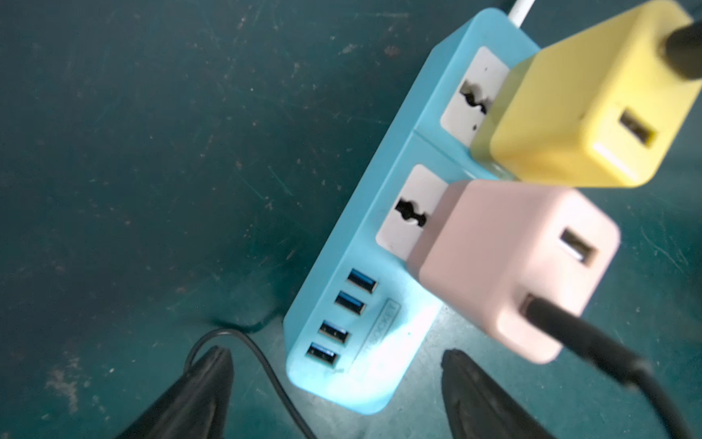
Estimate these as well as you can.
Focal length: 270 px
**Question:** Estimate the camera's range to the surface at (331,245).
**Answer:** ~118 mm.

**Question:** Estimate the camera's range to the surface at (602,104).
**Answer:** ~67 mm.

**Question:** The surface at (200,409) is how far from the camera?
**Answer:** ~70 mm.

